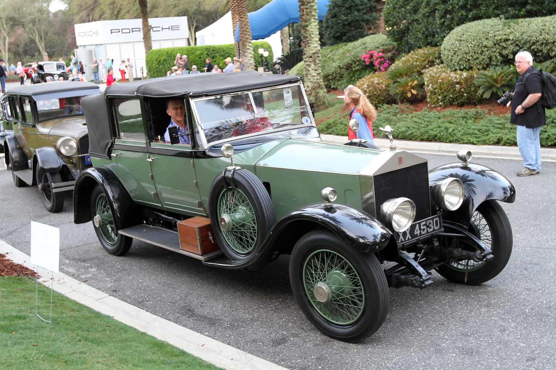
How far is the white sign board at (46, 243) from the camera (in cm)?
382.0
